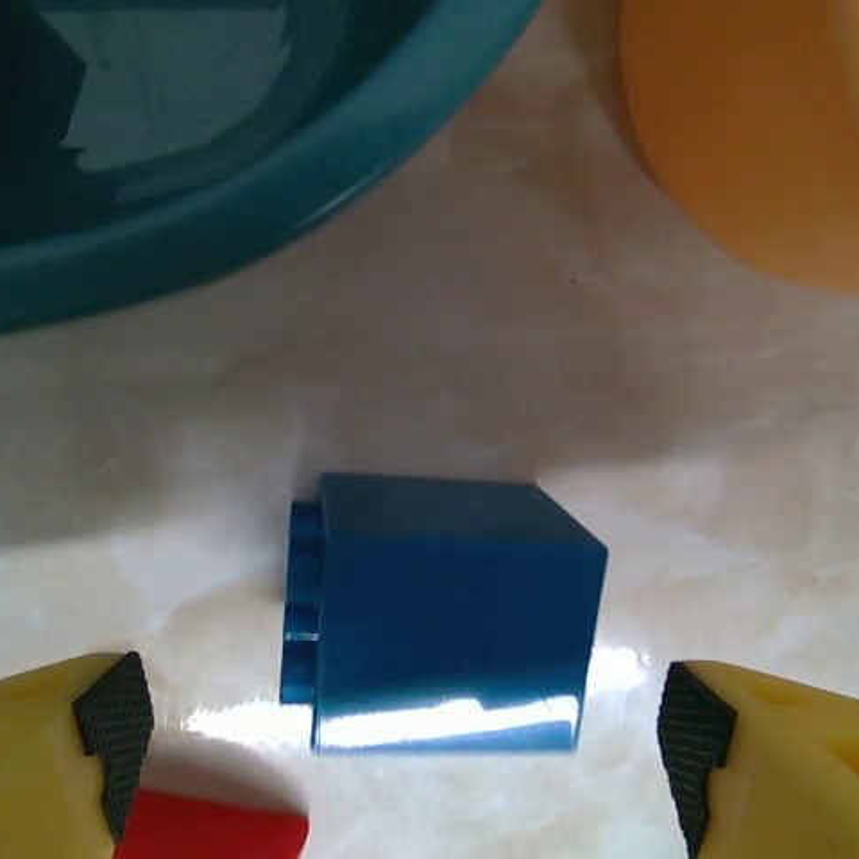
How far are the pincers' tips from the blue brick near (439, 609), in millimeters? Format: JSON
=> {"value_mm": 12}
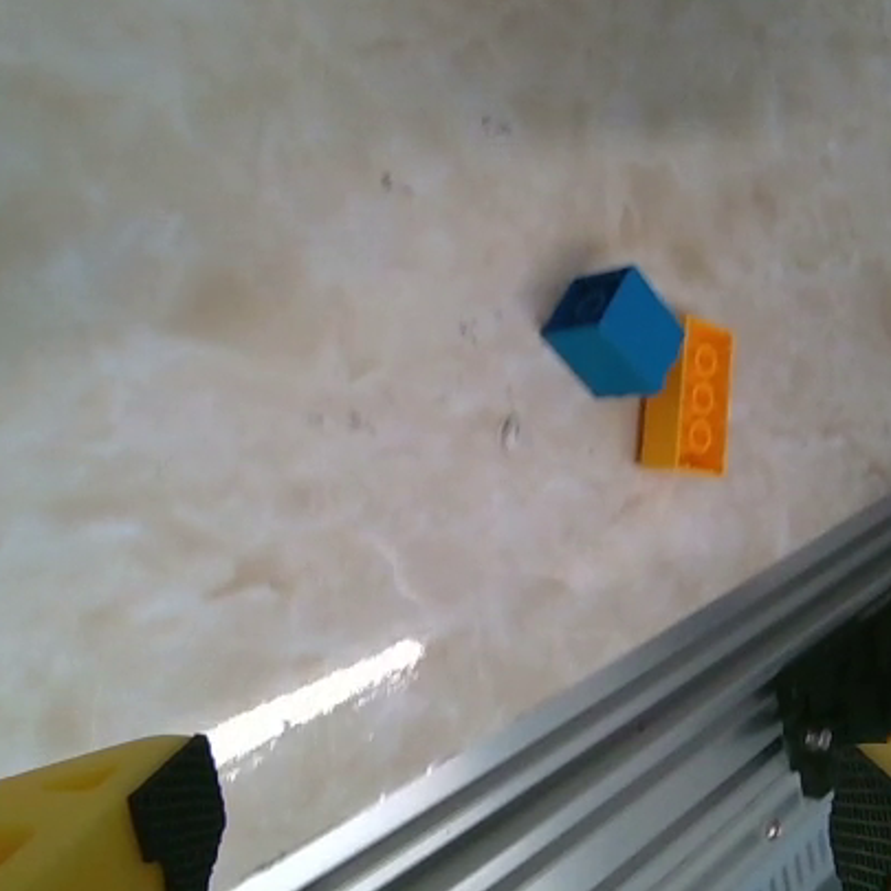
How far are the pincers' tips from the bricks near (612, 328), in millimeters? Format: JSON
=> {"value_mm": 236}
